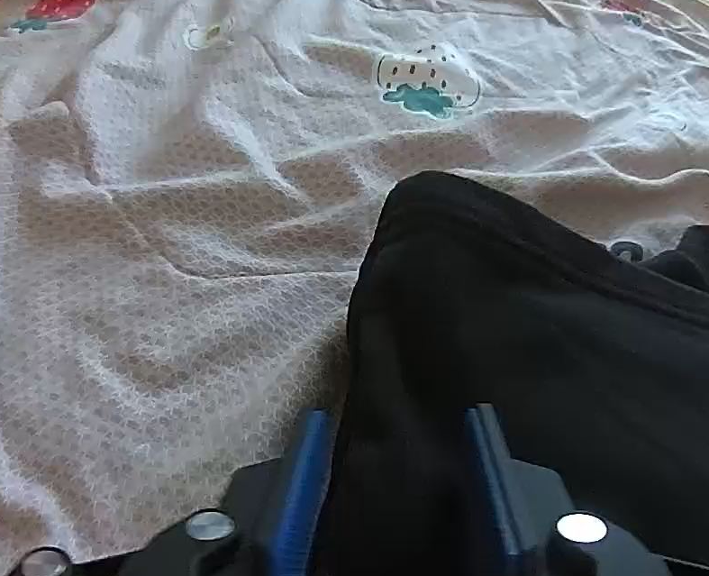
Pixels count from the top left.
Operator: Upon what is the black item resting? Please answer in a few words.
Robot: On a pale, strawberry-patterned cloth.
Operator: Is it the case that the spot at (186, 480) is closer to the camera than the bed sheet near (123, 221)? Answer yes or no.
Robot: Yes.
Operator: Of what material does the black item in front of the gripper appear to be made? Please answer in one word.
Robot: Fabric
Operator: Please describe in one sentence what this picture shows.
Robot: The picture shows a black fabric item lying on a wrinkled, pale cloth printed with strawberries, with the two blue-edged fingers of a gripper visible at the bottom.
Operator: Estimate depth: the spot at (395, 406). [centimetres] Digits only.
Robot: 12.8
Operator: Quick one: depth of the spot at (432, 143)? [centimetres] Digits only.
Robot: 23.9
